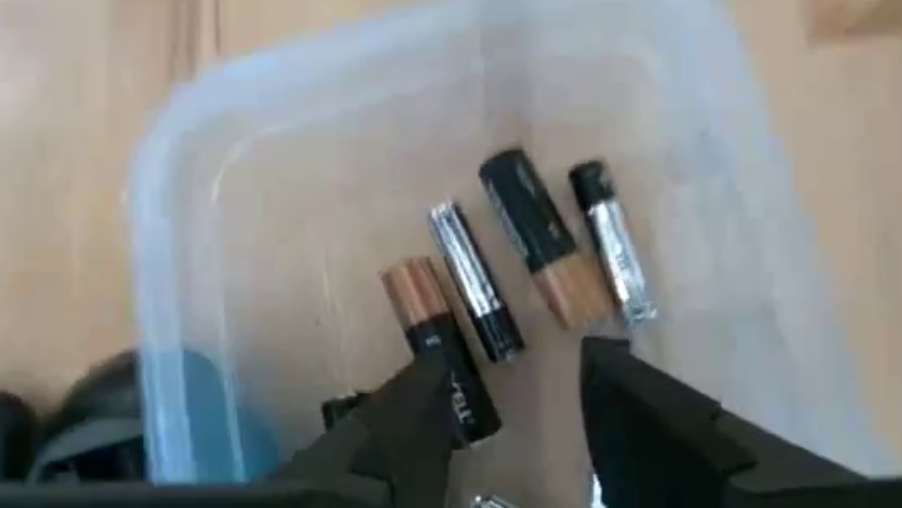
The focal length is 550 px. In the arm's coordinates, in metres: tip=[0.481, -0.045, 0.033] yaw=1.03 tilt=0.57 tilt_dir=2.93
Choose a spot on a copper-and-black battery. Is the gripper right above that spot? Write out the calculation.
Copper-and-black battery: pixel (412, 287)
Spot straight below the gripper: (532, 372)
Error right in the picture ≈ -0.030 m
Error up in the picture ≈ 0.022 m
Picture right, in the arm's axes = (cos(yaw), sin(yaw)) = (cos(1.03), sin(1.03)) = (0.515, 0.857)
Picture up, in the arm's axes = (-sin(yaw), cos(yaw)) = (-0.857, 0.515)
Move = error right * picture right + error up * picture up = -0.030 * (0.515, 0.857) + 0.022 * (-0.857, 0.515) = (-0.034, -0.014) m
Target = tip + move = (0.481, -0.045) + (-0.034, -0.014) = (0.447, -0.059) m
Length of the move = sqrt((-0.034)^2 + (-0.014)^2) = 0.037 m
Lined up (within 0.02 m)? 0.037 >= 0.02, so no
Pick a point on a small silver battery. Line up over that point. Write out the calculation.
Small silver battery: pixel (595, 194)
Spot straight below the gripper: (532, 372)
Error right in the picture ≈ 0.018 m
Error up in the picture ≈ 0.047 m
Picture right, in the arm's axes = (cos(yaw), sin(yaw)) = (cos(1.03), sin(1.03)) = (0.515, 0.857)
Picture up, in the arm's axes = (-sin(yaw), cos(yaw)) = (-0.857, 0.515)
Move = error right * picture right + error up * picture up = 0.018 * (0.515, 0.857) + 0.047 * (-0.857, 0.515) = (-0.031, 0.040) m
Target = tip + move = (0.481, -0.045) + (-0.031, 0.040) = (0.450, -0.005) m
Length of the move = sqrt((-0.031)^2 + 0.040^2) = 0.051 m
Lined up to begin with (within 0.02 m)? 0.051 >= 0.02, so no
